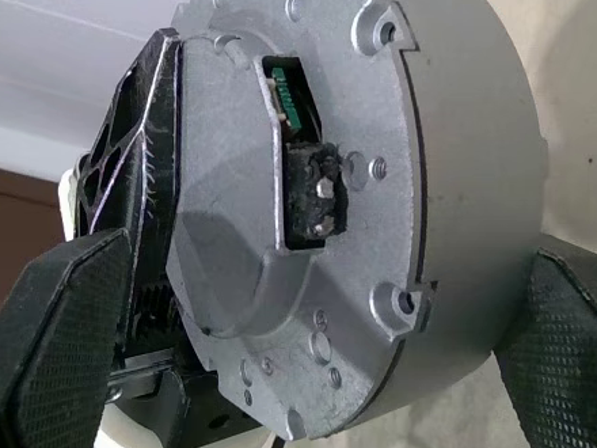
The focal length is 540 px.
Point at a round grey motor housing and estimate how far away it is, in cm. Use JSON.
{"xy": [324, 337], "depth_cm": 8.5}
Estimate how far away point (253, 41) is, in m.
0.097
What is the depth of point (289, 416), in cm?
9.3
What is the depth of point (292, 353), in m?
0.093
